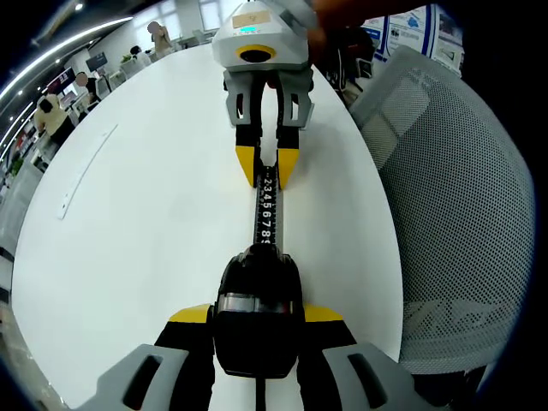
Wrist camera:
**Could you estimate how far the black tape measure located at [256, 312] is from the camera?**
Somewhere near 7.5 cm.

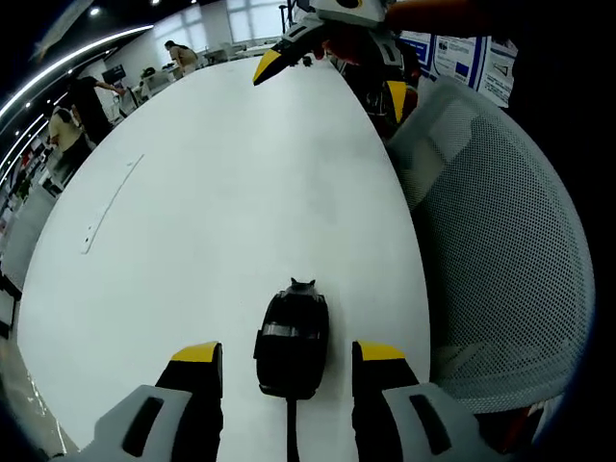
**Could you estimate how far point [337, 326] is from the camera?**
Somewhere near 19.2 cm.

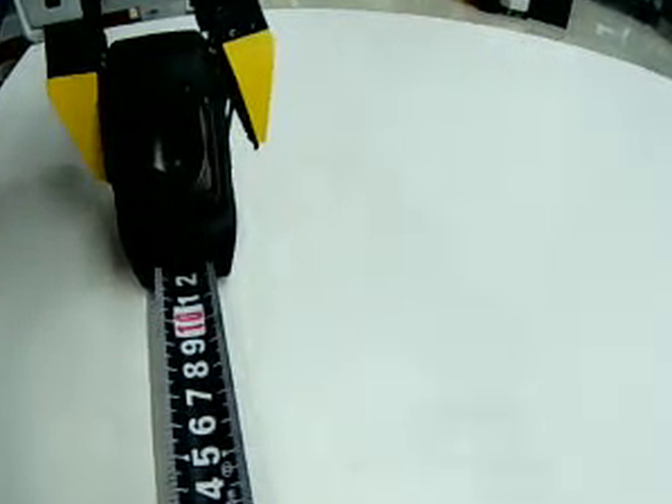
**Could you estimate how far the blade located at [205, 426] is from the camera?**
Somewhere near 13.1 cm.

